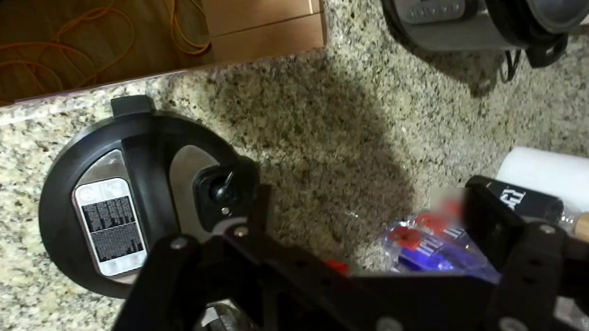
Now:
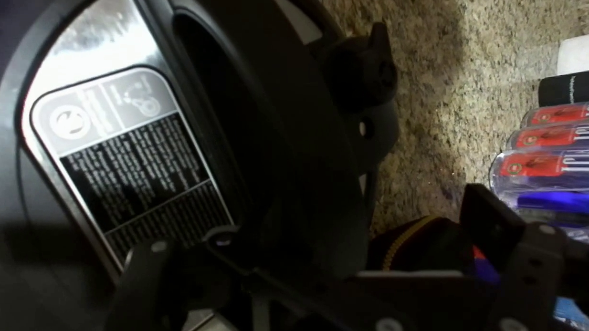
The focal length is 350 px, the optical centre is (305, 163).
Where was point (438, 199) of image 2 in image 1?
[327, 241]
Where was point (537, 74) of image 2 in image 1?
[469, 170]
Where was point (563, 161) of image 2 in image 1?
[420, 243]
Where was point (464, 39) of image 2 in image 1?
[386, 145]
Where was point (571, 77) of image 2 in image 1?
[488, 181]
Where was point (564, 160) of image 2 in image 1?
[421, 243]
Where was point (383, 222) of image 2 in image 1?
hidden
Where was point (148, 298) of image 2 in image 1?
on the gripper
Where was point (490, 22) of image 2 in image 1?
[420, 133]
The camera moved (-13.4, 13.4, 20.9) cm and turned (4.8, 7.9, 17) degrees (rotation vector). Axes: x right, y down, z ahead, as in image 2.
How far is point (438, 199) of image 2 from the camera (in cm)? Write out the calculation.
Same point in image 1: (327, 241)
Lens distortion: small
Corrected for the turn = (327, 241) rotated by (-4.8, -7.9, -17) degrees = (306, 269)
Shift in x = 306 - 438 = -132 px
Pixels from centre = 306 - 305 = 1 px
Depth = (focal length × move right - pixels from centre × move ahead) / shift = (350 × (-13.4) - 1 × 20.9) / (-132) = (-4690 - 20.9) / (-132) = -4710.9 / (-132) = 35.7 cm
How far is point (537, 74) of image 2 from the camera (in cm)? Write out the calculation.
Same point in image 1: (469, 170)
Lens distortion: small
Corrected for the turn = (469, 170) rotated by (-4.8, -7.9, -17) degrees = (413, 159)
Shift in x = 413 - 537 = -124 px
Pixels from centre = 413 - 305 = 108 px
Depth = (focal length × move right - pixels from centre × move ahead) / shift = (350 × (-13.4) - 108 × 20.9) / (-124) = (-4690 - 2257.2) / (-124) = -6947.2 / (-124) = 56.0 cm
